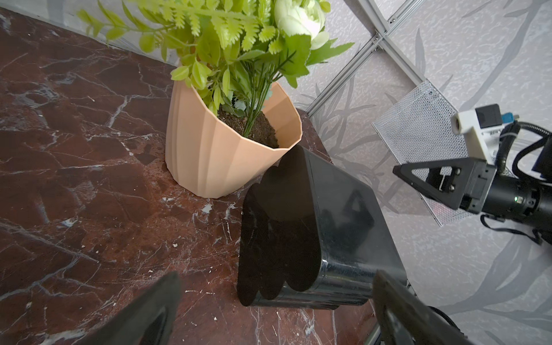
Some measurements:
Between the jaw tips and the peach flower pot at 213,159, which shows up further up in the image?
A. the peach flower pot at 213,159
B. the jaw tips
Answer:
A.
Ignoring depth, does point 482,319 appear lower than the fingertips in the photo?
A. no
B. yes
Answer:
B.
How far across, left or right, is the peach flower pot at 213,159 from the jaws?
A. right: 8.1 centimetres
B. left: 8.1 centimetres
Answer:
B.
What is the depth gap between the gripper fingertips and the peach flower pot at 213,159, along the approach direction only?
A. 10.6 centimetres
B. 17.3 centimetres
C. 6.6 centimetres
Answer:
B.
